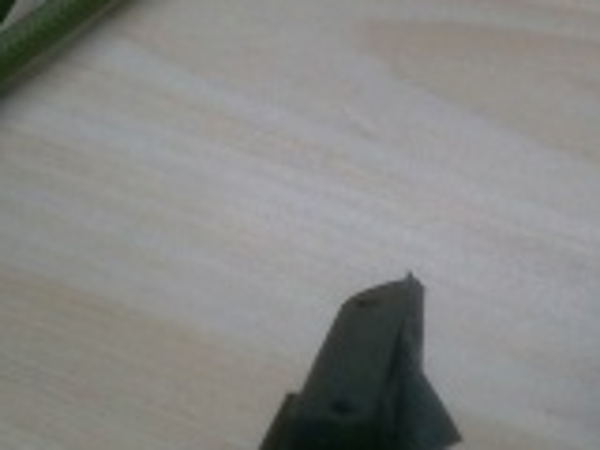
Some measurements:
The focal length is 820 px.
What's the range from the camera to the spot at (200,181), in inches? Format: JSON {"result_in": 6.5}
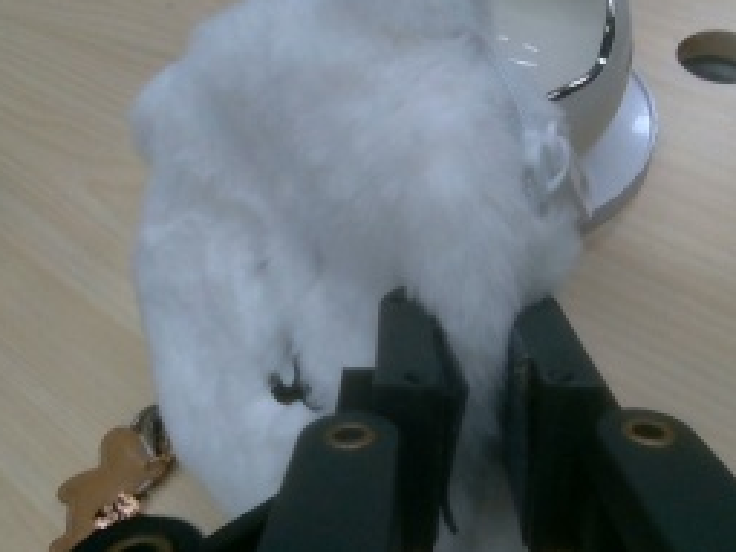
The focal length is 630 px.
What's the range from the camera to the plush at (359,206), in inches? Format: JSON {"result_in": 4.0}
